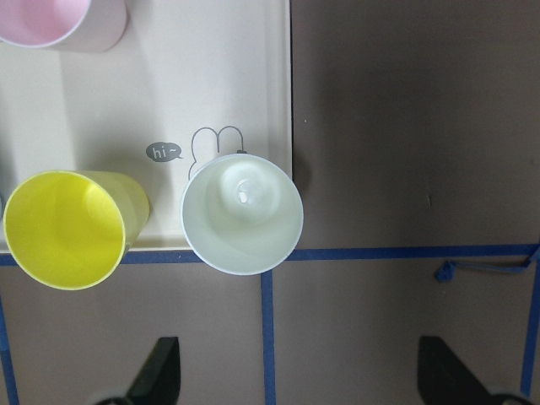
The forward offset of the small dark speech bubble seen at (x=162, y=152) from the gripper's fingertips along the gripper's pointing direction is 166 millimetres.
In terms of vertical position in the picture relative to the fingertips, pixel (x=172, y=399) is further down.
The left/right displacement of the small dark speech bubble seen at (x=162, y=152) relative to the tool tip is 102 millimetres to the left.
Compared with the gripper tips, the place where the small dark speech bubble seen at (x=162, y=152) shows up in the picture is higher.
